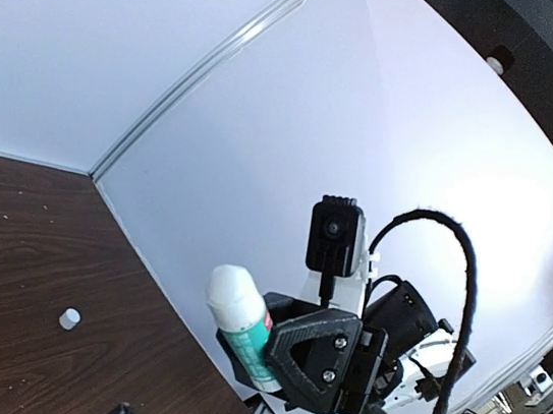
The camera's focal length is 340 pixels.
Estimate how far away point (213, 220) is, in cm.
78.7
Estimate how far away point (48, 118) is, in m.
0.60
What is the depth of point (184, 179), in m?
0.81
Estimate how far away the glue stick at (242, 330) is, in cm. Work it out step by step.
Real size ≈ 2.1 cm
Opposite edges: (226, 339), (270, 317)
Size in pixels = √((270 - 226)² + (339 - 317)²) = 49 px
Depth = focal length × real size / size in pixels = 340 × 2.1 / 49 = 14.6 cm
